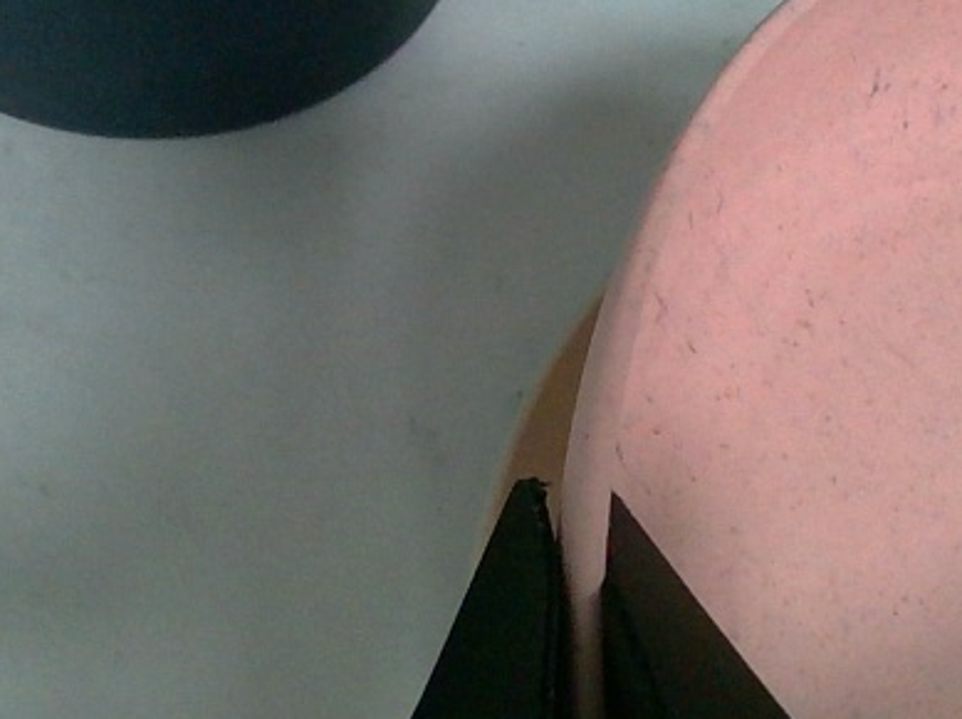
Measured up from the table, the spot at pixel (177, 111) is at 15 mm.
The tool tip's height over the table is 99 mm.
